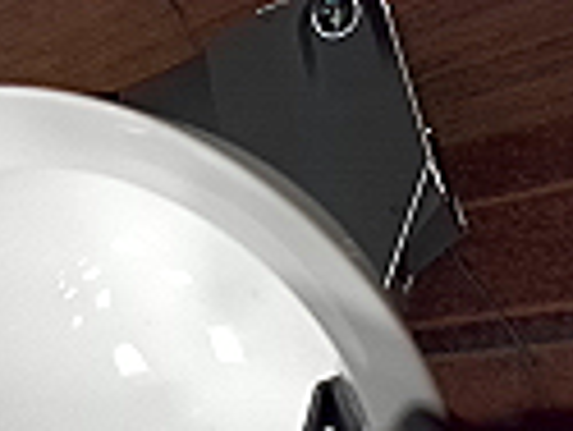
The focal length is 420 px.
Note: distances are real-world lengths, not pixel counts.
The estimated distance from the spot at (181, 405) to the spot at (396, 378) is 0.091 m.
The range from the camera to the spot at (272, 300) is 0.145 m.
The z-distance from the camera to the spot at (547, 48) is 0.577 m.
The spot at (556, 25) sits deeper in the scene than the spot at (236, 382), by 0.410 m.
Taking depth into account, the spot at (556, 25) and the spot at (236, 382) are 0.660 m apart.
The spot at (396, 378) appears at a camera distance of 0.108 m.
